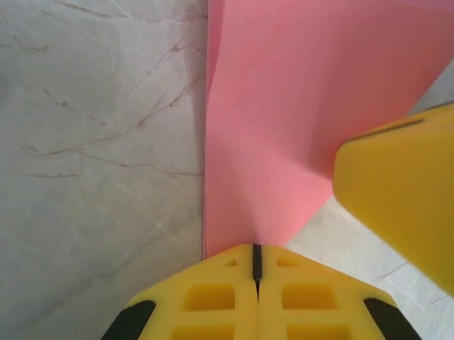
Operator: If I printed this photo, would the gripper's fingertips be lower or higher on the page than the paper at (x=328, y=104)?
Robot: lower
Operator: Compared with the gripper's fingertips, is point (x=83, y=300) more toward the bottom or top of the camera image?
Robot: bottom
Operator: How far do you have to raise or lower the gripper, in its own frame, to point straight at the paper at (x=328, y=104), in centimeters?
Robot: up: 3.9 centimeters
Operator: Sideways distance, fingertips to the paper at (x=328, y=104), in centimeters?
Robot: right: 2.0 centimeters
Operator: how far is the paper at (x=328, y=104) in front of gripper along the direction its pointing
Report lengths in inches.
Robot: approximately 0.9 inches
